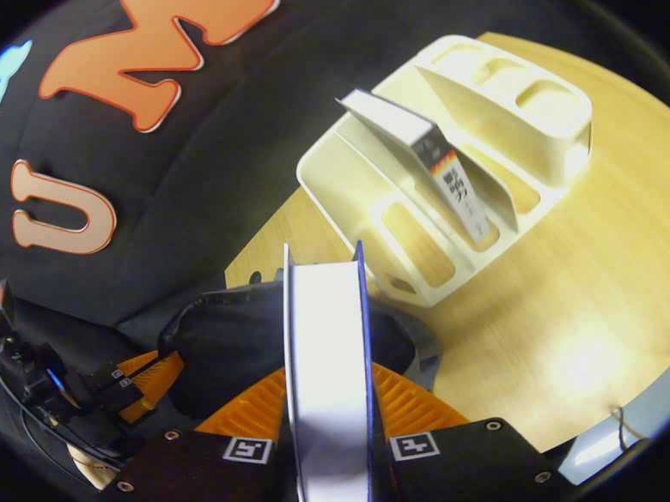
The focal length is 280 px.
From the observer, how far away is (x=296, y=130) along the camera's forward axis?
535 millimetres

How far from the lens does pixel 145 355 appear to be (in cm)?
30.8

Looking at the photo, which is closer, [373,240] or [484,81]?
[484,81]

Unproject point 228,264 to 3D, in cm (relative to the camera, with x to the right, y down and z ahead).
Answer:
(-33.3, 4.9, 81.1)

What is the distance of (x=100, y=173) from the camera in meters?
0.39

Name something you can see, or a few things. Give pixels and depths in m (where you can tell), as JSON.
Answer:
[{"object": "cream bookshelf", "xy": [517, 125], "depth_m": 0.242}, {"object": "dark schoolbag", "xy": [226, 341]}, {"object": "wooden table", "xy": [586, 297]}]

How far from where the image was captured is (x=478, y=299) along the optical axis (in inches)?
13.46

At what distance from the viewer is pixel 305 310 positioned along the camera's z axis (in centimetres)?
12.0

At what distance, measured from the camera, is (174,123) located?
1.308 ft

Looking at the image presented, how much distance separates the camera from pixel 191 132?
43.0cm

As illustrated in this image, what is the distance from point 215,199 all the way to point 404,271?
0.46 meters

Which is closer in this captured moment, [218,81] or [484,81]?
[484,81]

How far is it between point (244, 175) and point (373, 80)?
379mm

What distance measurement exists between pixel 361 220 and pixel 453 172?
0.830ft

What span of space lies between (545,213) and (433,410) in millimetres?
364

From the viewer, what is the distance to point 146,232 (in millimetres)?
562

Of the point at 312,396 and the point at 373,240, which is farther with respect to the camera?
the point at 373,240

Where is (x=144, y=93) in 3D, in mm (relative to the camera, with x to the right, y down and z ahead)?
(-324, -312, 312)
